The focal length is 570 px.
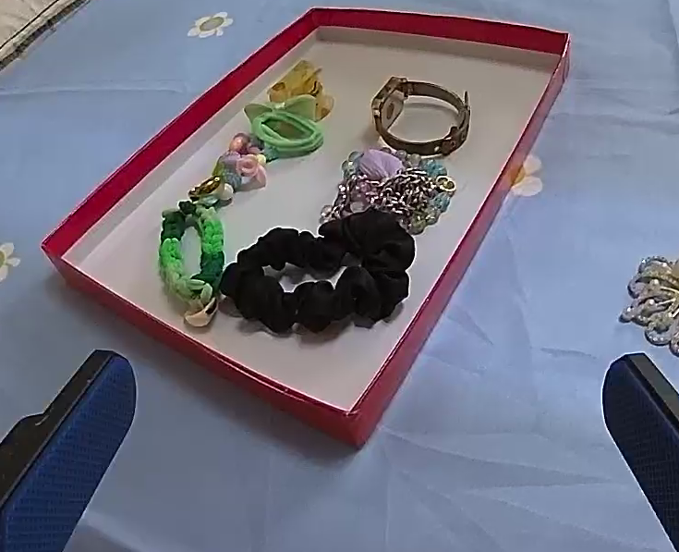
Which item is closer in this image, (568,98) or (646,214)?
(646,214)

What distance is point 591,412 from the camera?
0.20 meters

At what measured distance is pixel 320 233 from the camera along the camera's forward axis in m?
0.27

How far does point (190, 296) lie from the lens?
26.6 cm

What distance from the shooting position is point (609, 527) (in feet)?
0.56

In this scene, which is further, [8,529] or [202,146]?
[202,146]

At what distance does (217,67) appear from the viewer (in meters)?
0.44

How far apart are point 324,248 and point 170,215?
101mm

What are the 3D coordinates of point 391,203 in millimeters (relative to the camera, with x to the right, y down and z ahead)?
(26, -35, 279)

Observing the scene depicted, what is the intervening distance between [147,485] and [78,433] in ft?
0.47

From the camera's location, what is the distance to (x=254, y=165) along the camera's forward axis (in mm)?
323

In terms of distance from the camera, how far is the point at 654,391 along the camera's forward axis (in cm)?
9.1

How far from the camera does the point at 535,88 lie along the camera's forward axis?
335mm

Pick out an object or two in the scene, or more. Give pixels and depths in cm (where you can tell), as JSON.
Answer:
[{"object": "watch", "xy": [423, 113], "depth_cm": 34.3}, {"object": "black scrunchie", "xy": [321, 279]}, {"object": "green braided band", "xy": [189, 256]}, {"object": "chain bracelet", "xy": [395, 191]}, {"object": "shallow red box", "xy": [132, 196], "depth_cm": 33.6}]

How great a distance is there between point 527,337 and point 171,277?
168 millimetres

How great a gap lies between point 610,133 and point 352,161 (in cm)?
15.2

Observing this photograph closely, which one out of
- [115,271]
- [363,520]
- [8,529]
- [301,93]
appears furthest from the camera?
[301,93]

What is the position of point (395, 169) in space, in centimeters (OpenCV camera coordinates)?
(3.0, -5.6, 29.9)
